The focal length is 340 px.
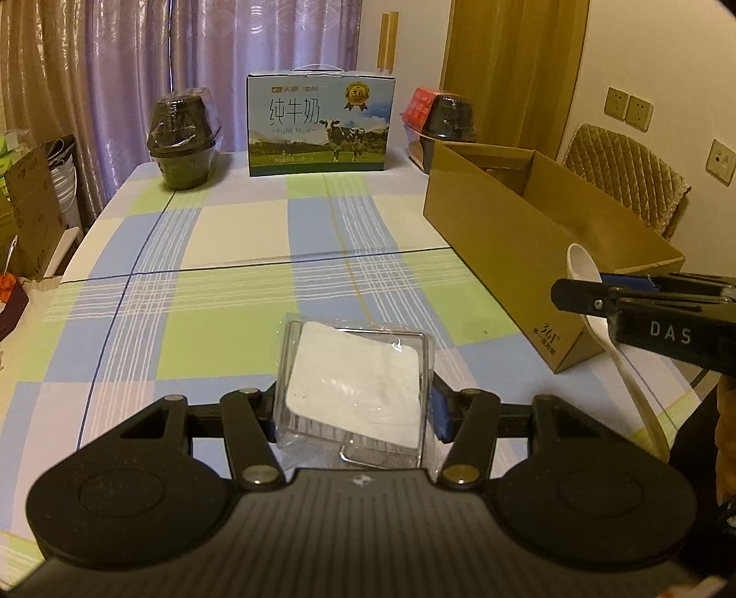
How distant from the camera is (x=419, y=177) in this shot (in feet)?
2.23

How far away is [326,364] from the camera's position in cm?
13.1

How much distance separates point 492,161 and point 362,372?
0.50 meters

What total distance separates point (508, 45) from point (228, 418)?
3.386ft

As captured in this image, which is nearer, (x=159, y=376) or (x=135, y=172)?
(x=159, y=376)

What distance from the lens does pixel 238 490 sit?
0.184 ft

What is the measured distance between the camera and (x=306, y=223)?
501mm

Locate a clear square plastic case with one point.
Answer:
(357,391)

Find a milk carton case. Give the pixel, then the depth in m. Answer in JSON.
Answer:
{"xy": [320, 124], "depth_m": 0.587}

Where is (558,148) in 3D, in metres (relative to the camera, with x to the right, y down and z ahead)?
(0.675, -0.498, 0.965)

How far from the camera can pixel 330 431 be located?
0.11 meters

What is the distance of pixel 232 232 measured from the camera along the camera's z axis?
469 mm

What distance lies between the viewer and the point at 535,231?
31.2 centimetres

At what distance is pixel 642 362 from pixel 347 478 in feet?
1.48

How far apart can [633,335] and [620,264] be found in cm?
39.3

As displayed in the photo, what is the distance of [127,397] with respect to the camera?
248mm

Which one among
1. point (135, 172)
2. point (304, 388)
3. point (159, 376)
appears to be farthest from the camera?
point (135, 172)

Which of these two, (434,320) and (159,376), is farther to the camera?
(434,320)

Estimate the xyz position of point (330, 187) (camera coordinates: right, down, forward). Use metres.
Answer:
(-0.058, -0.192, 0.603)

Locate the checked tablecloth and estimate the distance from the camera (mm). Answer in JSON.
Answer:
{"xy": [221, 258], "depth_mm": 421}
